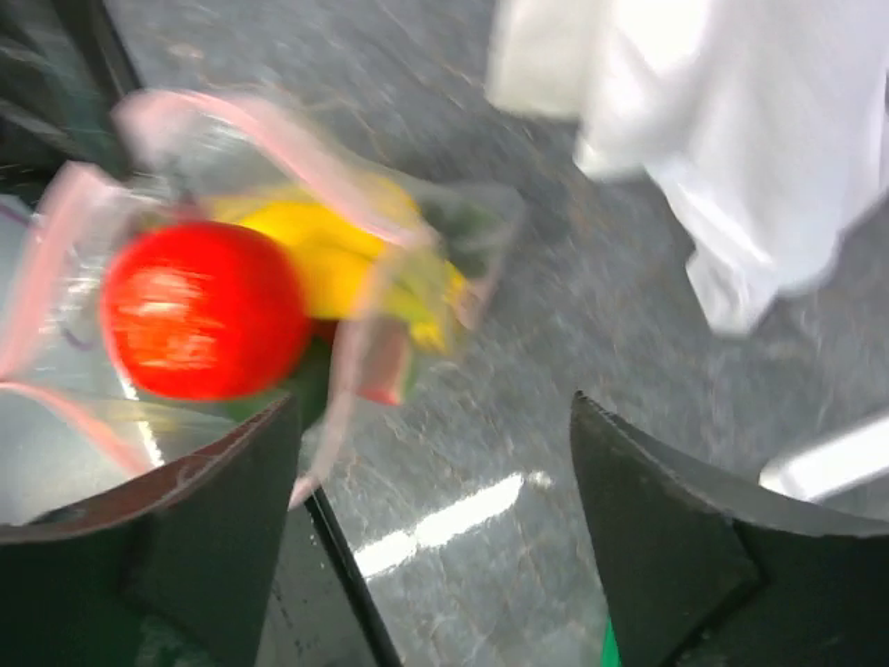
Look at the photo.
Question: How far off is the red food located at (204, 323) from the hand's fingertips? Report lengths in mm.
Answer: approximately 99 millimetres

